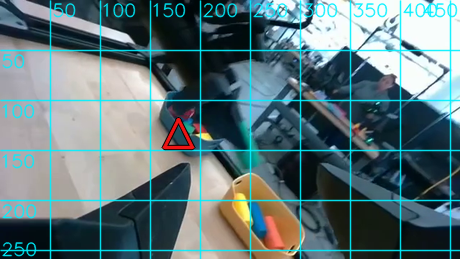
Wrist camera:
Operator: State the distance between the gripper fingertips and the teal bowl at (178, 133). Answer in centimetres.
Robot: about 39.1 centimetres
